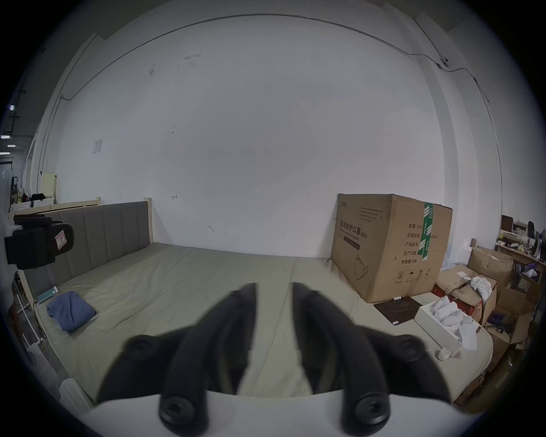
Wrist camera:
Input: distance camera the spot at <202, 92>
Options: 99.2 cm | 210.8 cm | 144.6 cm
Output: 99.2 cm
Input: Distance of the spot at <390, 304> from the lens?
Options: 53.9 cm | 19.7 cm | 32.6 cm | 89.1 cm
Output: 53.9 cm
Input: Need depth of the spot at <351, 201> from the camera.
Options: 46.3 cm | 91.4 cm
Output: 91.4 cm
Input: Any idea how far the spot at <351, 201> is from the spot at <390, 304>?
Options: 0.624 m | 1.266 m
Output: 0.624 m
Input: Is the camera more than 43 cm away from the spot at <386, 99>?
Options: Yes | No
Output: Yes
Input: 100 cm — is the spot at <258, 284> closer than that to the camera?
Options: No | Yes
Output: Yes
